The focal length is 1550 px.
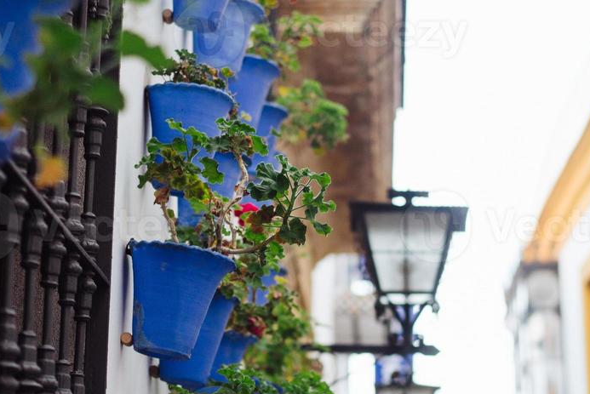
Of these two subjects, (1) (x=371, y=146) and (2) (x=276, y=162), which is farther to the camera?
(1) (x=371, y=146)

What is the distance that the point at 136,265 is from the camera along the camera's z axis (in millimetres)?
4266

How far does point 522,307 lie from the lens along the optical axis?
19.9 m

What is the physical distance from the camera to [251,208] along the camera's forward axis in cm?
414

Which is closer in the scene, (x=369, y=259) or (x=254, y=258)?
(x=254, y=258)

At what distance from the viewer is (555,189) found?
1801 centimetres

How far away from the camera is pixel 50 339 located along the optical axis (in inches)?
149

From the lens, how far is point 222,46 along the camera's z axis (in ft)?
17.1

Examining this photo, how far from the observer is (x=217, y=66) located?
5.19 m

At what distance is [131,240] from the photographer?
4.49 m

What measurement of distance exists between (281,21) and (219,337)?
222cm

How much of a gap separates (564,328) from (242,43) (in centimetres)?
1373

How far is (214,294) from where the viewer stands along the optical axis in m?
4.63

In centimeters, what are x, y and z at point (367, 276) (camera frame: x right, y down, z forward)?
(37, 41, 786)

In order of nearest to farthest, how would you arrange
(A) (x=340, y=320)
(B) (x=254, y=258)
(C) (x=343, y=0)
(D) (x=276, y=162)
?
1. (B) (x=254, y=258)
2. (D) (x=276, y=162)
3. (C) (x=343, y=0)
4. (A) (x=340, y=320)

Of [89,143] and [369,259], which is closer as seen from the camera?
[89,143]

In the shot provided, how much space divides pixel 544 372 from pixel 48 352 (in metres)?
15.5

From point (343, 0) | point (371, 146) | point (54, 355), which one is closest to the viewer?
point (54, 355)

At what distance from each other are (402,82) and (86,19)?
19.2 ft

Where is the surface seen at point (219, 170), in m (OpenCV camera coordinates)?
(-0.22, -0.07, 4.40)

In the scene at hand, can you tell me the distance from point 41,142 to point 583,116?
554 inches

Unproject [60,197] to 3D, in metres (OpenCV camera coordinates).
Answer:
(-0.56, 0.00, 3.70)

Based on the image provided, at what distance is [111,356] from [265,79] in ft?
5.62
